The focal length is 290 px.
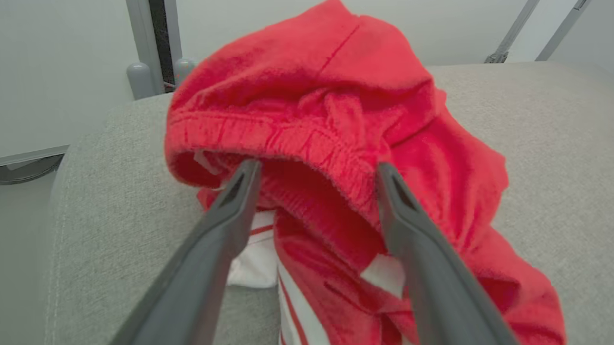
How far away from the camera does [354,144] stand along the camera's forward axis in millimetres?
110

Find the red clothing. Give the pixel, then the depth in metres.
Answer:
[328, 80], 0.106 metres

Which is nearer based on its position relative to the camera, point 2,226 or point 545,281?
point 545,281

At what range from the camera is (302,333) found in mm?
131

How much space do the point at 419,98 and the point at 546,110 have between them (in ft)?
1.31

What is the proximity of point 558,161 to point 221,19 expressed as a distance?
562mm

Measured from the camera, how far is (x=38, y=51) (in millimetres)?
437

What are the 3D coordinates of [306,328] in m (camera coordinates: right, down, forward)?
(0.000, 0.068, 0.130)

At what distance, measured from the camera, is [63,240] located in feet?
0.66

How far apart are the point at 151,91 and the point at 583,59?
3.987 ft

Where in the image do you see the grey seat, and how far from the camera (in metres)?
[596,152], 0.334 metres

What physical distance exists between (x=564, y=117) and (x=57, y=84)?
801 millimetres

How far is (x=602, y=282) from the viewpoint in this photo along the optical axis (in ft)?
0.68

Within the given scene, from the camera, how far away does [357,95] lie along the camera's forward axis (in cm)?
11.2

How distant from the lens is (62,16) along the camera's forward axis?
41.9 cm

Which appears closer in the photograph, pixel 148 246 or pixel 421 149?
pixel 421 149

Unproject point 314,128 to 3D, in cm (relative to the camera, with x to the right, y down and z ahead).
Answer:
(0.3, -1.6, 10.6)

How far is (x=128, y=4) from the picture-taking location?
446 mm

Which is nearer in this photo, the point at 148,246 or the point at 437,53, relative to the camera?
the point at 148,246
